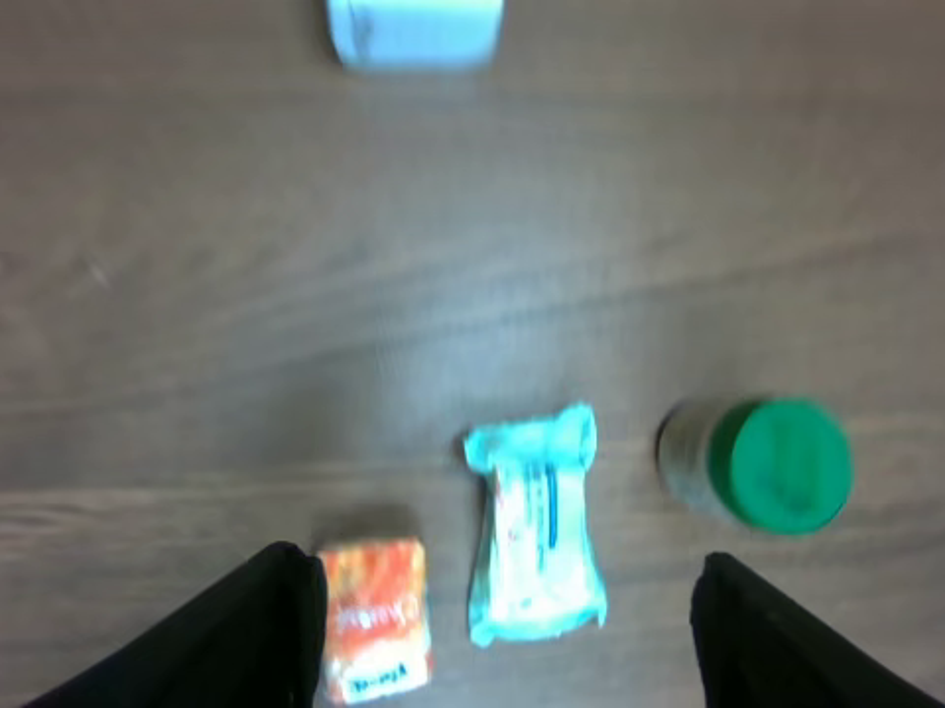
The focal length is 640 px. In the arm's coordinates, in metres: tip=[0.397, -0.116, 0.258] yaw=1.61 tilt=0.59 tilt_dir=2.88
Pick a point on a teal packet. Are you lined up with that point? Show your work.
Teal packet: pixel (536, 590)
Spot straight below the gripper: (405, 467)
Offset right in the picture ≈ 0.068 m
Offset up in the picture ≈ -0.063 m
Picture right, in the arm's axes = (cos(yaw), sin(yaw)) = (cos(1.61), sin(1.61)) = (-0.039, 0.999)
Picture up, in the arm's axes = (-sin(yaw), cos(yaw)) = (-0.999, -0.039)
Move = offset right * picture right + offset up * picture up = 0.068 * (-0.039, 0.999) + (-0.063) * (-0.999, -0.039) = (0.060, 0.070) m
Goal = tip + move = (0.397, -0.116) + (0.060, 0.070) = (0.457, -0.046) m
Distance to move = sqrt(0.060^2 + 0.070^2) = 0.092 m
Lined up (within 0.02 m)? 0.092 >= 0.02, so no
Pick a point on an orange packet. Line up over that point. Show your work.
Orange packet: pixel (375, 665)
Spot straight below the gripper: (405, 467)
Offset right in the picture ≈ -0.014 m
Offset up in the picture ≈ -0.095 m
Picture right, in the arm's axes = (cos(yaw), sin(yaw)) = (cos(1.61), sin(1.61)) = (-0.039, 0.999)
Picture up, in the arm's axes = (-sin(yaw), cos(yaw)) = (-0.999, -0.039)
Move = offset right * picture right + offset up * picture up = -0.014 * (-0.039, 0.999) + (-0.095) * (-0.999, -0.039) = (0.095, -0.010) m
Goal = tip + move = (0.397, -0.116) + (0.095, -0.010) = (0.492, -0.126) m
Distance to move = sqrt(0.095^2 + (-0.010)^2) = 0.096 m
Lined up already (within 0.02 m)? 0.096 >= 0.02, so no
